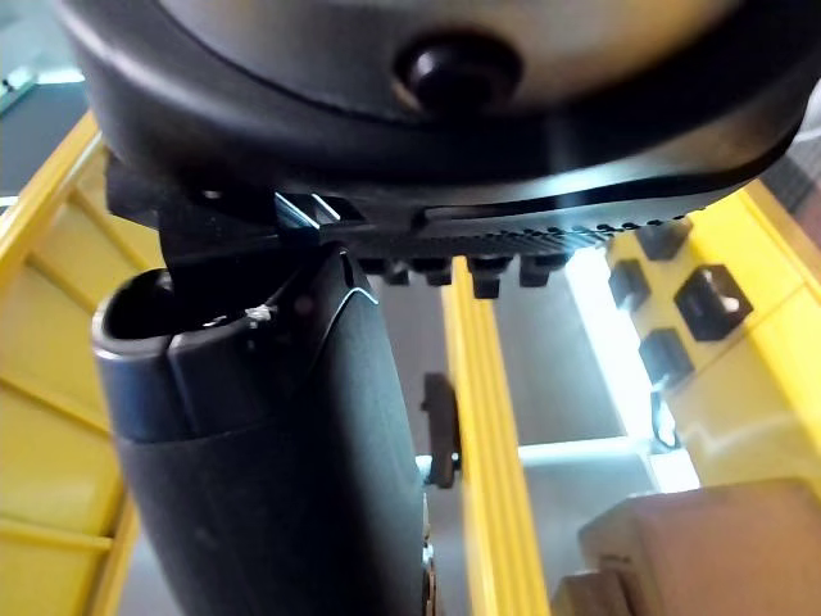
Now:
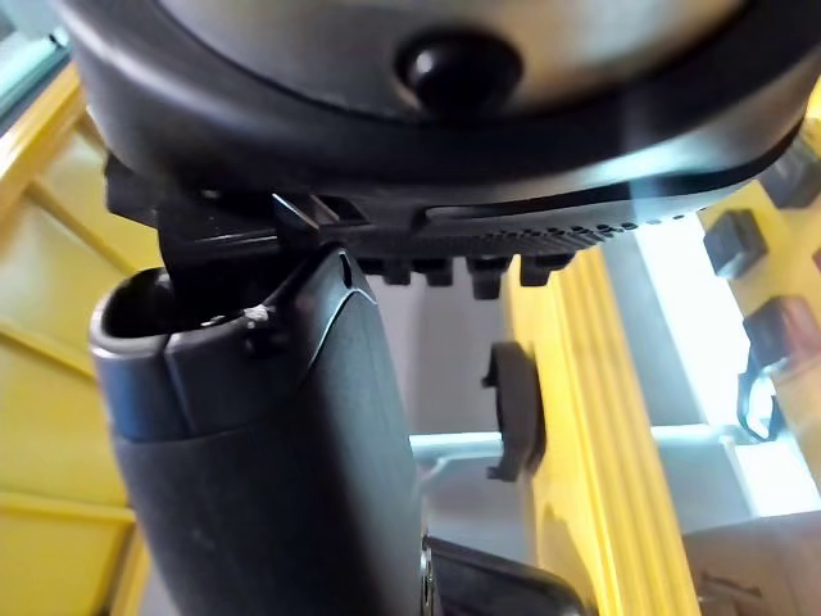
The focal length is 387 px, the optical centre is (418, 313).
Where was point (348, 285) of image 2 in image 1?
on the gripper
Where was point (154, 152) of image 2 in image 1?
on the gripper
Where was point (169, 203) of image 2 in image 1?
on the gripper
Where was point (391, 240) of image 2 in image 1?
on the gripper
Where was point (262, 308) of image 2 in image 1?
on the gripper
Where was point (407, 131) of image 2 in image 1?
on the gripper
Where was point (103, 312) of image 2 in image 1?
on the gripper
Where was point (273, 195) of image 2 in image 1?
on the gripper
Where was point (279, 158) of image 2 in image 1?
on the gripper
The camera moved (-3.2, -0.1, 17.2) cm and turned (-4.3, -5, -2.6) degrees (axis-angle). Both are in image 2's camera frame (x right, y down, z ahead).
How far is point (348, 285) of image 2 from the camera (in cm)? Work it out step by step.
Same point in image 1: it moves with the camera, so can't triangulate
Depth: about 7.9 cm
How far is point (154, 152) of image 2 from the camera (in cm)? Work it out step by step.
Same point in image 1: it moves with the camera, so can't triangulate
Depth: about 6.2 cm
